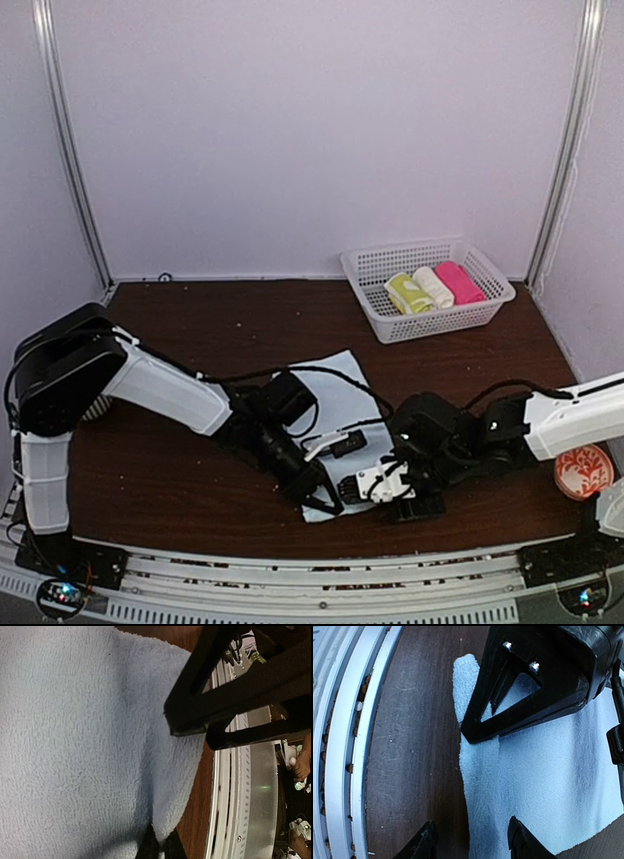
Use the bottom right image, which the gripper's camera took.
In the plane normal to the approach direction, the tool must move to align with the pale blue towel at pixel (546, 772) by 6.2 cm right and 1.1 cm up.
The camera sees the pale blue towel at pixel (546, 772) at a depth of 12.9 cm.
